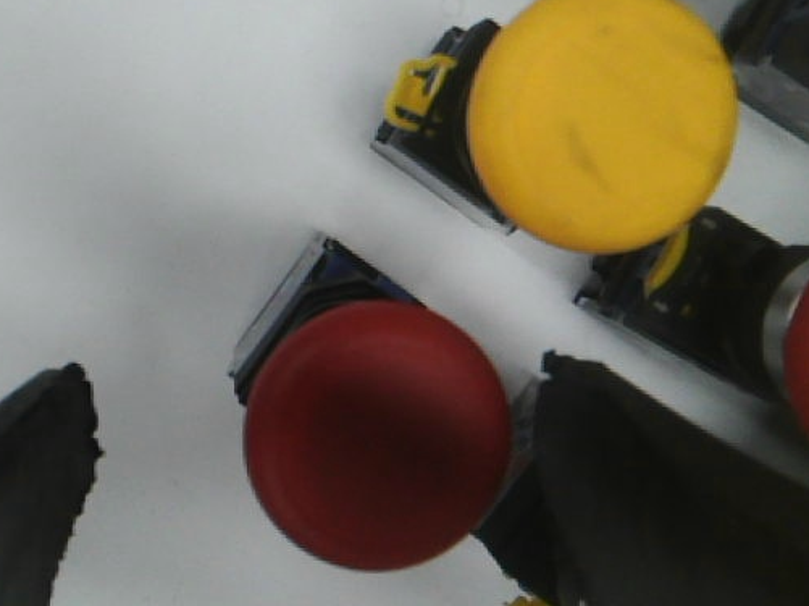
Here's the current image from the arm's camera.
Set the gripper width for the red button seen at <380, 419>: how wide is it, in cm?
3.7 centimeters
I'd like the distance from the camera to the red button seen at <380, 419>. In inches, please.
4.3 inches
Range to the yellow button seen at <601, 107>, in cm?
11.0 centimeters
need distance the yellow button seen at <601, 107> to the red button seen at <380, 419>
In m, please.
0.053 meters
